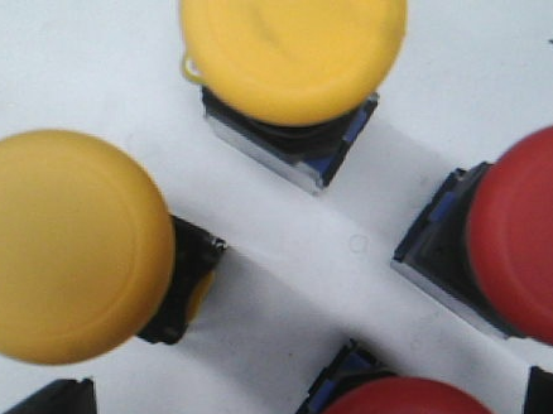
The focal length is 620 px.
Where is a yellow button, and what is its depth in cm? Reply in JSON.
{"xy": [54, 240], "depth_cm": 9.8}
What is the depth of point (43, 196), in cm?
9.8
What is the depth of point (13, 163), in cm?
9.9
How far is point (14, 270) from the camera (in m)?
0.098
